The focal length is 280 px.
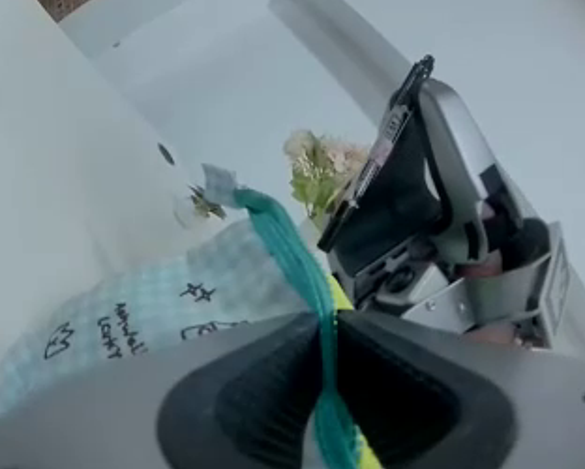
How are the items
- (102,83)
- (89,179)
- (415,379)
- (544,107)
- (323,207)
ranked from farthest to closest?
1. (544,107)
2. (102,83)
3. (323,207)
4. (89,179)
5. (415,379)

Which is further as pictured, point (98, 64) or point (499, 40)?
point (98, 64)

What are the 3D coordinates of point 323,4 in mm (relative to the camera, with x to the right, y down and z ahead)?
(98, -834, 818)

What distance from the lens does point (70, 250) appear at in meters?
0.231

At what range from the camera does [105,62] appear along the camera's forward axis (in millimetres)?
796

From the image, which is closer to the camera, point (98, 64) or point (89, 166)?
point (89, 166)

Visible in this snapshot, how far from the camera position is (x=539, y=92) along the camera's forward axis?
601 mm

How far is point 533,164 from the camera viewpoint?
591mm

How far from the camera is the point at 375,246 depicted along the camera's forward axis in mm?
178

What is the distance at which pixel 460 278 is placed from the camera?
153 millimetres

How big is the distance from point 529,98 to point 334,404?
3.141 ft

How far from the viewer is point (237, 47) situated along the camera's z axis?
0.902 meters

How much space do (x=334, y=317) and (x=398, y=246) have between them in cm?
9.0

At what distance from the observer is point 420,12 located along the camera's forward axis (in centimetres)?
67.9

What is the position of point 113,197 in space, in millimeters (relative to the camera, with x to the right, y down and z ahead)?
(-237, -40, 347)

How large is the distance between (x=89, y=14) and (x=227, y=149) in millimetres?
856

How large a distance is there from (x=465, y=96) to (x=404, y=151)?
0.710 m
